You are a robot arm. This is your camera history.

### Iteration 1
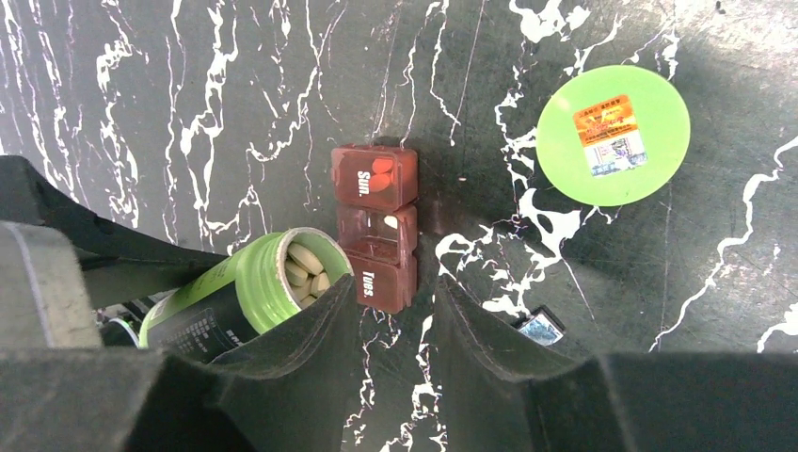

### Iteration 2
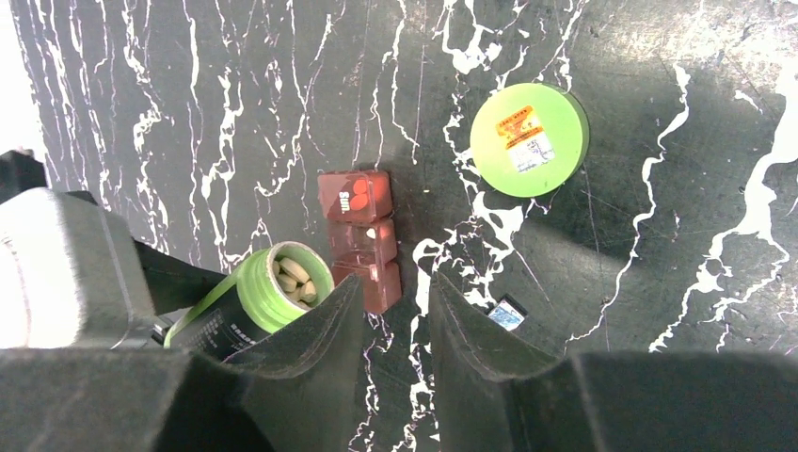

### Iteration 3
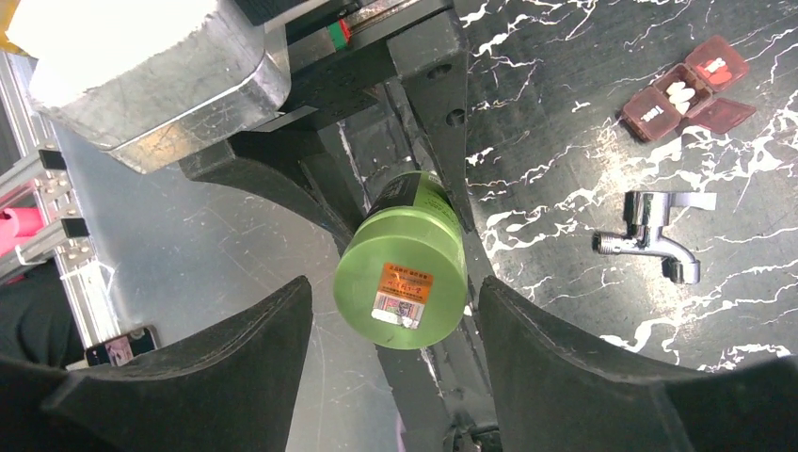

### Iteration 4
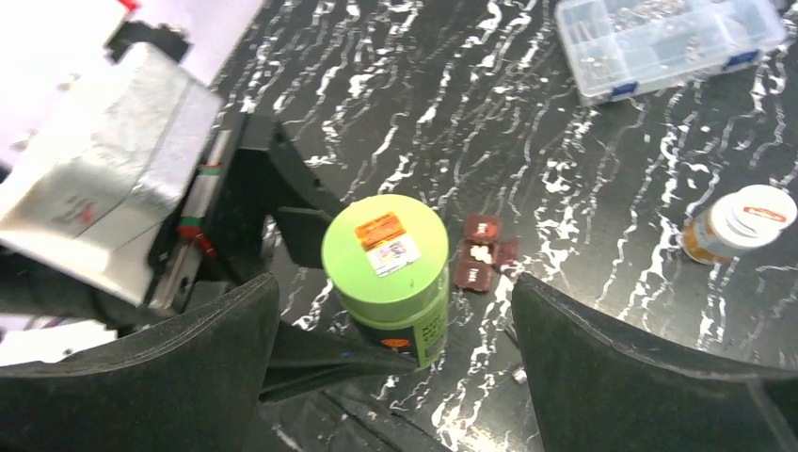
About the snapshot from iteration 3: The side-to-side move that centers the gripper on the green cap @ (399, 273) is 0.2 cm to the right.
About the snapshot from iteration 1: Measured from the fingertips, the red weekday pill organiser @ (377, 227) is 6.4 cm away.
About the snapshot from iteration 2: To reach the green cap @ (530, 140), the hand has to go right.
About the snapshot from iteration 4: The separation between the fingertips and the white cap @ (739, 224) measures 33.7 cm.
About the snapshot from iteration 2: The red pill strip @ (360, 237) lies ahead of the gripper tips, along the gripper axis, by 7.2 cm.
